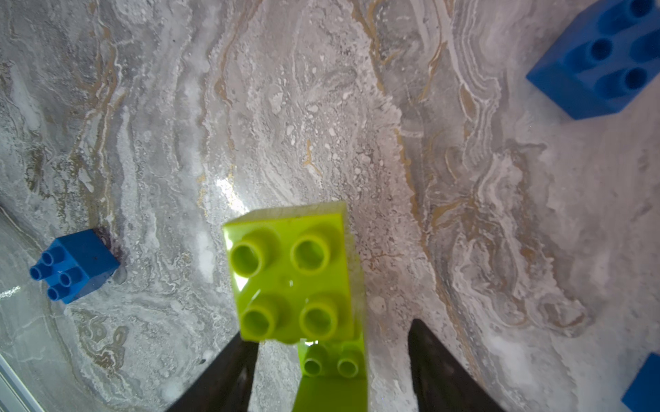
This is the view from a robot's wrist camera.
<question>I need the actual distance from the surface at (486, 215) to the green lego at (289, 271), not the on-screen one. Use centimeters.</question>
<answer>11.4 cm</answer>
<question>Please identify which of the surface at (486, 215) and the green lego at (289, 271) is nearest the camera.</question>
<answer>The green lego at (289, 271)</answer>
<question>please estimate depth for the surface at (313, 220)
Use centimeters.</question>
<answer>5.7 cm</answer>
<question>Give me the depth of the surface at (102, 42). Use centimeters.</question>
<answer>13.9 cm</answer>
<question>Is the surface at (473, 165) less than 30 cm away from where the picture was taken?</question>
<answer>Yes</answer>
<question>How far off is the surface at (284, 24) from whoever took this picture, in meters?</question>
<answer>0.122 m</answer>
